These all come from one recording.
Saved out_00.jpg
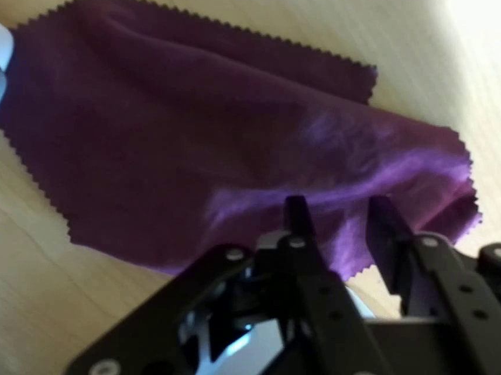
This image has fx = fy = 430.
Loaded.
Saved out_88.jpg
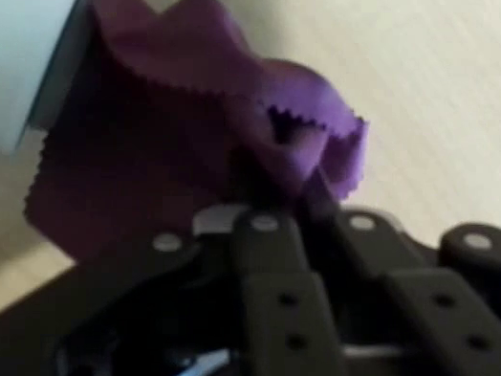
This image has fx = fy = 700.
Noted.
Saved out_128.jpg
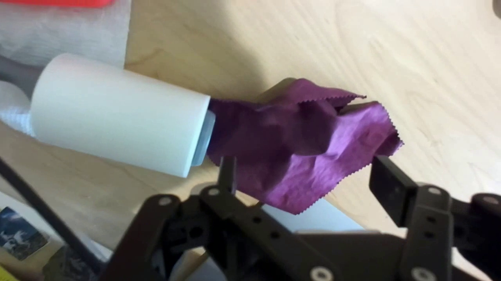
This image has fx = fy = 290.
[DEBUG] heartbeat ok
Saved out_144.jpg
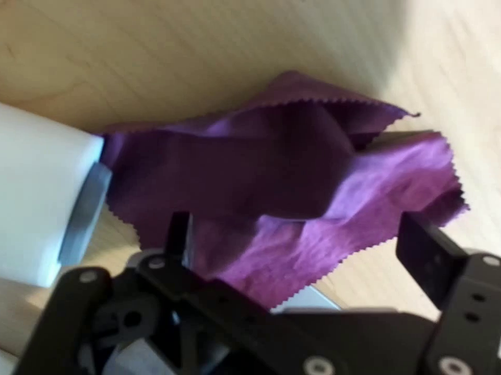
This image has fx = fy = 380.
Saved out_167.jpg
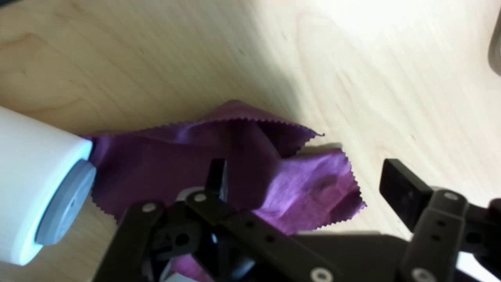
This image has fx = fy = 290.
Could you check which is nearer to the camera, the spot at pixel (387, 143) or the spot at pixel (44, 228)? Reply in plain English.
I'd say the spot at pixel (44, 228).
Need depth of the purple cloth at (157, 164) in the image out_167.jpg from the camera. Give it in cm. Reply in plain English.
Around 17.5 cm.
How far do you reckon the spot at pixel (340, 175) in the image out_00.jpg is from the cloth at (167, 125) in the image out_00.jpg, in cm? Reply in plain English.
That's roughly 7.1 cm.
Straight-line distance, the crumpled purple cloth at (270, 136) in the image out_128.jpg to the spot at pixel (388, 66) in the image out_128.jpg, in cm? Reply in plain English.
approx 11.4 cm
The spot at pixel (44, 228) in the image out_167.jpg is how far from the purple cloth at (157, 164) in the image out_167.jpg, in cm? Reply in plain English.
That's roughly 6.3 cm.
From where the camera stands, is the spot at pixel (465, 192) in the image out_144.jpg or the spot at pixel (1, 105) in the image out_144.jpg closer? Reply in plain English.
I'd say the spot at pixel (1, 105) in the image out_144.jpg.
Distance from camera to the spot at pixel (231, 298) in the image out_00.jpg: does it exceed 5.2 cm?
Yep.
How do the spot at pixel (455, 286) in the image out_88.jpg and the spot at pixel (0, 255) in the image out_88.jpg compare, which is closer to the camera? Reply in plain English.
That's the spot at pixel (455, 286) in the image out_88.jpg.
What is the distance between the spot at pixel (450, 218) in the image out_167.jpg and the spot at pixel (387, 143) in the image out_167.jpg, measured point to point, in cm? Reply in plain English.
Approximately 10.7 cm.
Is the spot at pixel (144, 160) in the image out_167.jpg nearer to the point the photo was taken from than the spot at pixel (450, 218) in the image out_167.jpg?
Nope.
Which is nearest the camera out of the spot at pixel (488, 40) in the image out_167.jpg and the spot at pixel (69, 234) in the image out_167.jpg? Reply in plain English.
Going with the spot at pixel (488, 40) in the image out_167.jpg.
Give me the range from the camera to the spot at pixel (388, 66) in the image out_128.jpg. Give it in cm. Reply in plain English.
It's 23.9 cm away.
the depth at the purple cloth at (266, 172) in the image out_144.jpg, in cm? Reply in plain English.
18.3 cm or so.
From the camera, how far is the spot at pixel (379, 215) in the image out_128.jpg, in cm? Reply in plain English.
The camera is 31.3 cm from the spot at pixel (379, 215) in the image out_128.jpg.
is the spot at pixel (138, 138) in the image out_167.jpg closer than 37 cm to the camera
Yep.
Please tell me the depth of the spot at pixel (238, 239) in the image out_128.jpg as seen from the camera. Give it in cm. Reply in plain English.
It's 9.3 cm away.
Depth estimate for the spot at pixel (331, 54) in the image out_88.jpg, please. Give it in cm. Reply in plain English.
Roughly 24.5 cm from the viewpoint.
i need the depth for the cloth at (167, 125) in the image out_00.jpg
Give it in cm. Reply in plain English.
Maybe 17.1 cm.
